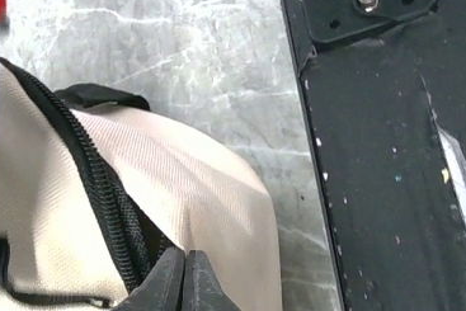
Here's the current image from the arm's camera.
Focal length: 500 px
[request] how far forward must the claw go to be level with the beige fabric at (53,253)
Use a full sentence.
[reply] Ignoring sideways offset, the beige fabric at (53,253) is ahead of the fingertips along the tool axis by 0.8 cm.
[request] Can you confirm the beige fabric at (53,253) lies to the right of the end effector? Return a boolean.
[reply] False
